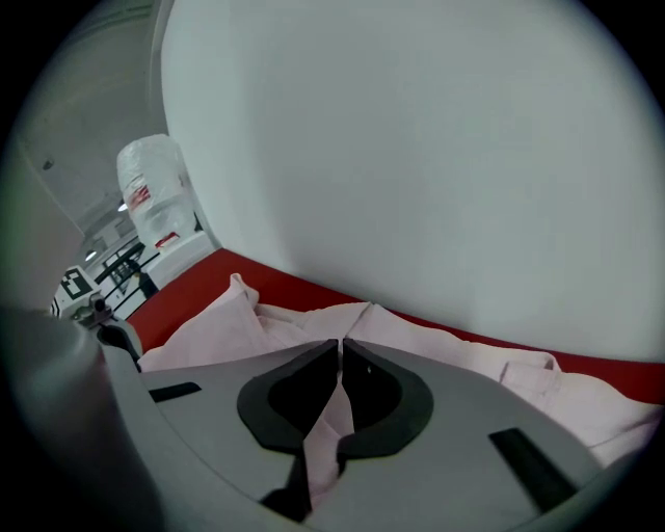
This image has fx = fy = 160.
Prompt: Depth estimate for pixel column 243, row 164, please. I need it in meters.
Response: Its depth is about 0.181 m.

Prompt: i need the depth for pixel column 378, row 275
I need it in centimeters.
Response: 15.3 cm.

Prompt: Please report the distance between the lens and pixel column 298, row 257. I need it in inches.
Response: That's 8.8 in.

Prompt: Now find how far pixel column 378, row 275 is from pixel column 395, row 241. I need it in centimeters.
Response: My estimate is 4.3 cm.

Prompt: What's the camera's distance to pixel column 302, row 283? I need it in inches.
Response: 9.8 in from the camera.

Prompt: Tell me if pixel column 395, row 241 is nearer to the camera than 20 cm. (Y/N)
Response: Y.

